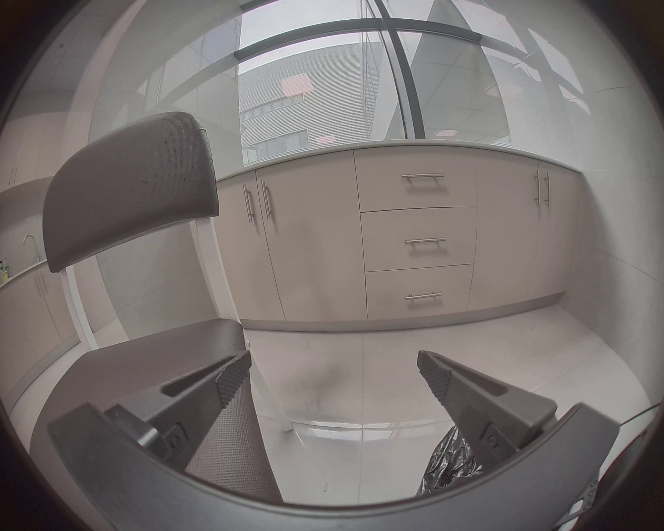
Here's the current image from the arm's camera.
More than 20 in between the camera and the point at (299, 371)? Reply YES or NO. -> YES
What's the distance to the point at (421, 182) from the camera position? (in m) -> 0.543 m
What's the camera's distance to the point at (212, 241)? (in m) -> 0.254 m
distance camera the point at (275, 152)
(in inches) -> 46.1 in
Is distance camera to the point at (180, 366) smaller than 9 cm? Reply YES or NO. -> NO
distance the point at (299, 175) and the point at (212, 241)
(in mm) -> 452 mm
